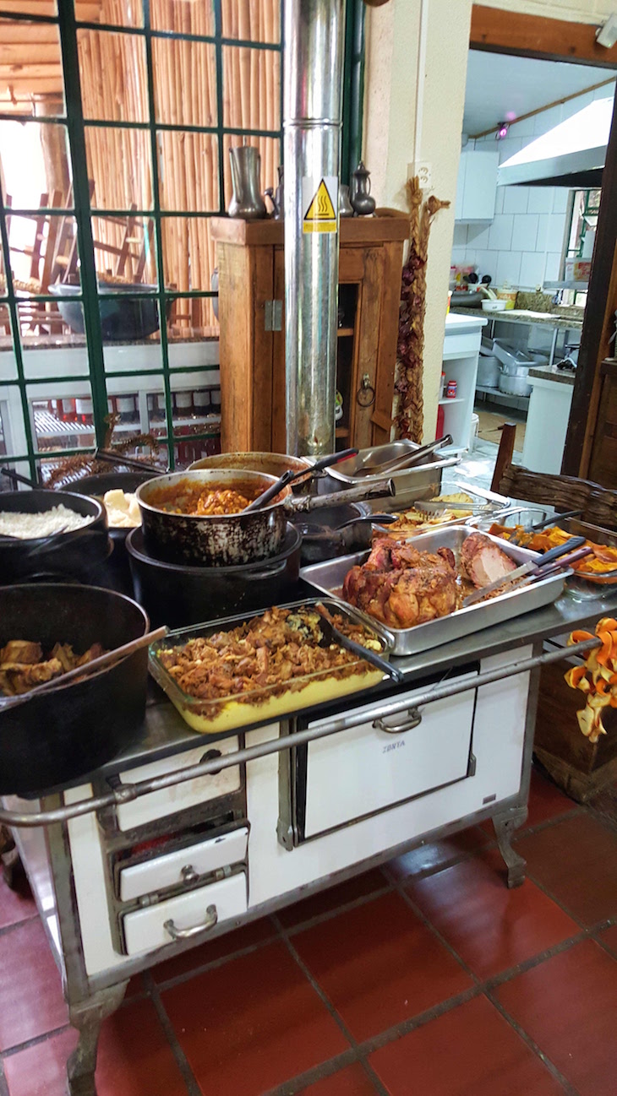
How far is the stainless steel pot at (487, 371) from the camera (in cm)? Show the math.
Endpoints: (488, 355), (488, 388)
True size: about 32.5 cm
Size in the image = 388 - 355 = 33 px
Focal length: about 790 px
Distance from the camera = focal length * true size / size in the image = 790 * 32.5 / 33 = 778.0 cm
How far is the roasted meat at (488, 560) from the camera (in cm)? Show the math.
Endpoints: (466, 537), (505, 576)
True size: about 12.9 cm
Size in the image = sqrt((505 - 466)^2 + (576 - 537)^2) = 55 px
Distance from the camera = focal length * true size / size in the image = 790 * 12.9 / 55 = 185.3 cm
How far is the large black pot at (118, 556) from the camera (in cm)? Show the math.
Endpoints: (131, 471), (131, 597)
True size: about 28.5 cm
Size in the image = 597 - 471 = 126 px
Distance from the camera = focal length * true size / size in the image = 790 * 28.5 / 126 = 178.7 cm
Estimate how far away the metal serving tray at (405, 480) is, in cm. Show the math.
Endpoints: (319, 494), (460, 459)
True size: about 41.8 cm
Size in the image = sqrt((460 - 319)^2 + (494 - 459)^2) = 145 px
Distance from the camera = focal length * true size / size in the image = 790 * 41.8 / 145 = 227.7 cm
